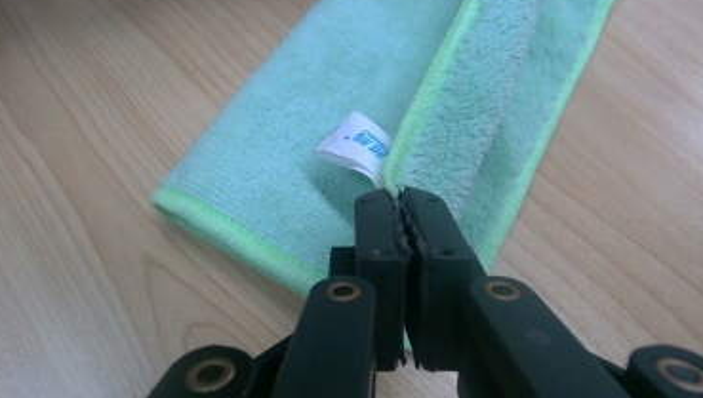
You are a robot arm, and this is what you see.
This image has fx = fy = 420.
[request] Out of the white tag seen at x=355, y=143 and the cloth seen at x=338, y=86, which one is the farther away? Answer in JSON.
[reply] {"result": "cloth"}
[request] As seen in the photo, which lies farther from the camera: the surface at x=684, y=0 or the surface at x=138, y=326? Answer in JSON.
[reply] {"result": "surface at x=684, y=0"}
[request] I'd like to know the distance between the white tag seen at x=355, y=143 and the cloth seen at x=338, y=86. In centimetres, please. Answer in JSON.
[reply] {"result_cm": 4.5}
